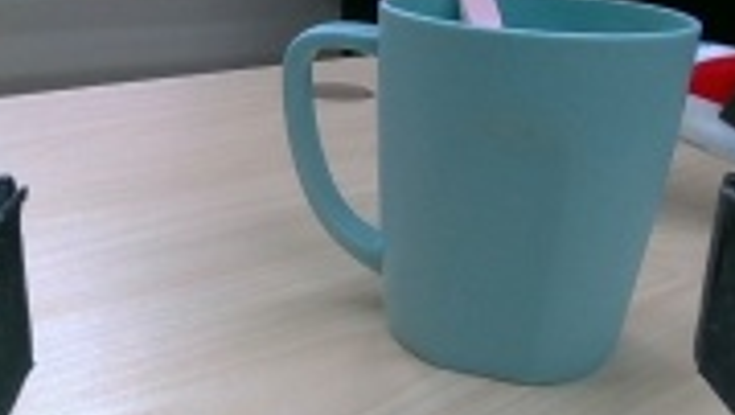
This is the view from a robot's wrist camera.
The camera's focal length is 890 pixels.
distance camera to pixel (x=388, y=100) (centimetres) = 25.1
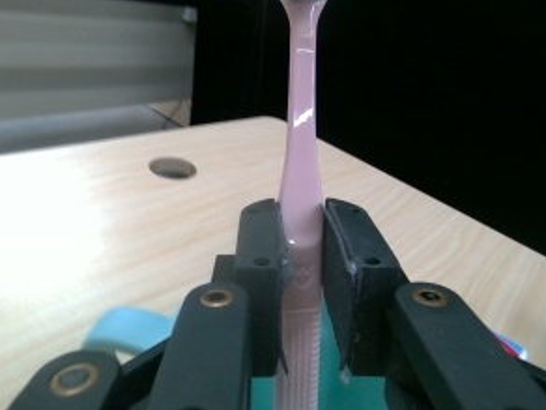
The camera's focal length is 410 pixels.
distance camera to pixel (x=51, y=158) (centimetres) = 38.3
